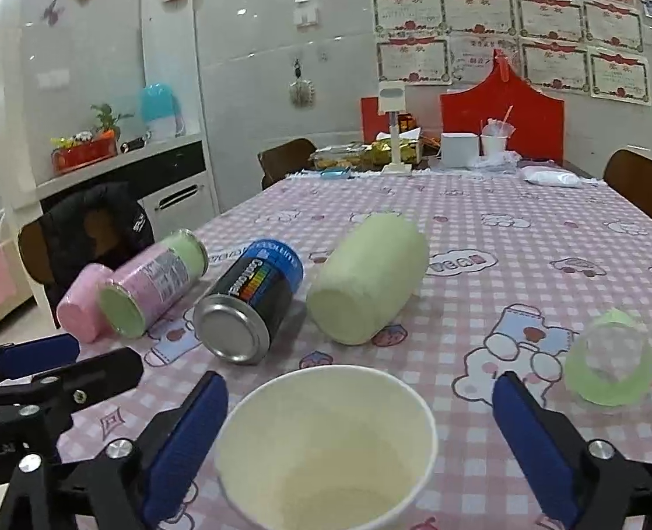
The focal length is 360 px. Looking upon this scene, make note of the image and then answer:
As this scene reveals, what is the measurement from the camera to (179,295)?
36.9cm

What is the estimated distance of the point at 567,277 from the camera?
32.6 centimetres

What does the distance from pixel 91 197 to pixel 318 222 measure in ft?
2.603

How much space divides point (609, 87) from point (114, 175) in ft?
6.023

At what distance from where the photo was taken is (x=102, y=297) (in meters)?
0.310

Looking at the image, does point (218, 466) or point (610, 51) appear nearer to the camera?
point (218, 466)

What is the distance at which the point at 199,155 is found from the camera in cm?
155.2

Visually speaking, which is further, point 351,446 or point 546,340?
point 546,340

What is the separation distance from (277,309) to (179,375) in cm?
10.0

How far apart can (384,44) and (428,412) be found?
1365mm

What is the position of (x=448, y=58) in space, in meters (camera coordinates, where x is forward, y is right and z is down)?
(1.096, 0.422, -0.751)

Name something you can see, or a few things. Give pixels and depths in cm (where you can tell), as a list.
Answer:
- white paper cup [328,467]: 14.7 cm
- small green ring-shaped cup [611,365]
- pink checked tablecloth [535,260]: 37.3 cm

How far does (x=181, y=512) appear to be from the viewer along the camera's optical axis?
0.156 metres

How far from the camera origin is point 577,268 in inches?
13.36

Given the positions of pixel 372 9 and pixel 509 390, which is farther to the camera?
pixel 372 9

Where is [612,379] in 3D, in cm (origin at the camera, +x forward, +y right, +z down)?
(18.6, 20.2, 8.0)

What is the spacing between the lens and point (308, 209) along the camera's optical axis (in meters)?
0.639

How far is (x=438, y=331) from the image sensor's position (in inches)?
11.12
